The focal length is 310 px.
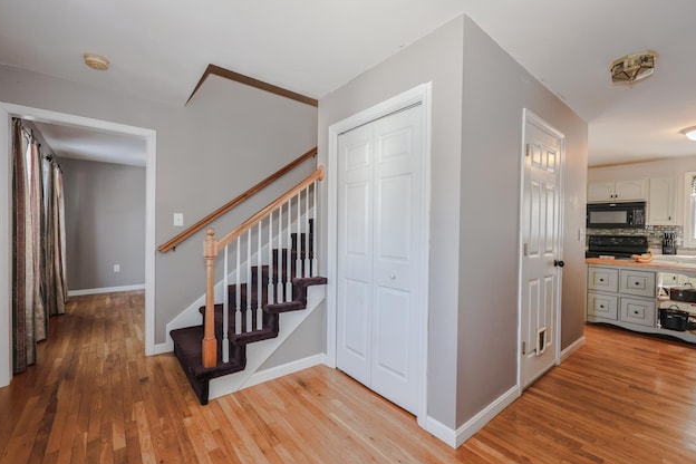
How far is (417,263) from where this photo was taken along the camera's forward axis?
1908 mm

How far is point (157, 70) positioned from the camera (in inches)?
90.4

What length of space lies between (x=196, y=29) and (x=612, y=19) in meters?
2.31

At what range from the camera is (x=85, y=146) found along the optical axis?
4388 millimetres

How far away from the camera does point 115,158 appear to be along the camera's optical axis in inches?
202

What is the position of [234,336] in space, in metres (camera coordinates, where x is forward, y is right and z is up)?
(2.16, -0.78, -0.72)

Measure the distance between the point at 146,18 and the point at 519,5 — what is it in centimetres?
198

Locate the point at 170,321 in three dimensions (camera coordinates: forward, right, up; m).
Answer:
(2.95, -1.68, -0.85)

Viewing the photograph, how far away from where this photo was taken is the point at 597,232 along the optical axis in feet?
15.9

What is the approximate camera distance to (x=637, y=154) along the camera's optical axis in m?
4.34

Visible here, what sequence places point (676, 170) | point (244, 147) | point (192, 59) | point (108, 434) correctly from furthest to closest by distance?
1. point (676, 170)
2. point (244, 147)
3. point (192, 59)
4. point (108, 434)

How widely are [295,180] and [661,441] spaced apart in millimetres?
3576

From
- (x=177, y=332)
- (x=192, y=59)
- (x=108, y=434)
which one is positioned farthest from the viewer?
(x=177, y=332)

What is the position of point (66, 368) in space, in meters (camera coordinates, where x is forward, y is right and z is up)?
(2.53, -2.29, -1.11)

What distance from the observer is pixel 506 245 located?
2.03 metres

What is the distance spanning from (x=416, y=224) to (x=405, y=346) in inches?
31.0

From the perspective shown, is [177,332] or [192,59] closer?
[192,59]

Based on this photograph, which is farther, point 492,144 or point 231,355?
point 231,355

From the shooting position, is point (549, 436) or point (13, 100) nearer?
point (549, 436)

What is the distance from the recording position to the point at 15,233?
2.41m

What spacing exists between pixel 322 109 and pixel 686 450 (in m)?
3.21

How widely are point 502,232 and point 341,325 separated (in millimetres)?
1402

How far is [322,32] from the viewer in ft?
6.03
